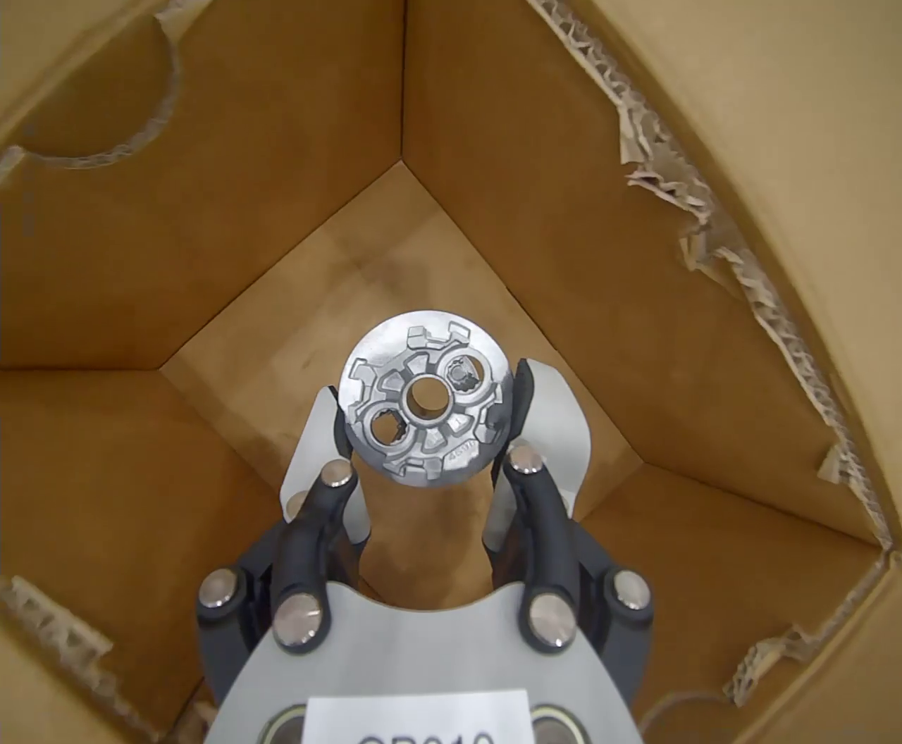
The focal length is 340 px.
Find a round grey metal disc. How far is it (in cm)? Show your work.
Location: (442, 448)
Edges: (425, 311), (425, 485)
Apparent size = 485 − 311 = 174 px
Real size ≈ 5.7 cm
Depth = focal length × real size ÷ apparent size = 340 × 5.7 ÷ 174 = 11.1 cm
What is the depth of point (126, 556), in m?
0.12
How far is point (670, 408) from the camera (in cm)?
18.1
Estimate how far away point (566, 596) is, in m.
0.06
